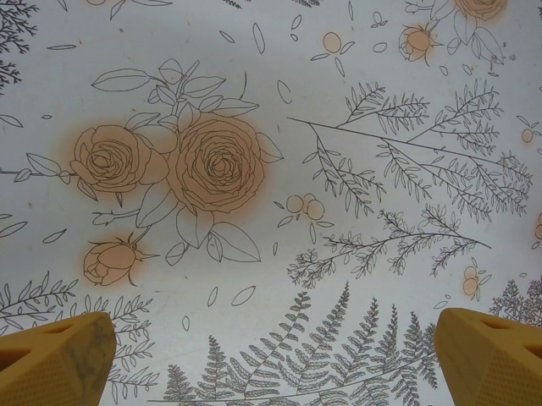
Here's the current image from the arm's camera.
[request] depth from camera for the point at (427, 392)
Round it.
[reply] 7 inches
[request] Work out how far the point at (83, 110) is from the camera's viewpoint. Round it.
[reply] 5 inches
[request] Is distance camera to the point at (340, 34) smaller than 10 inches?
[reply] yes
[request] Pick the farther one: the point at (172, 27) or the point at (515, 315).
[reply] the point at (515, 315)
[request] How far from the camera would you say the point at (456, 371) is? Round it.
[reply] 3 inches
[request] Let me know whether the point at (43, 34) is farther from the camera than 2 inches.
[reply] yes
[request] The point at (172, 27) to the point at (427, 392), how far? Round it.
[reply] 9 inches
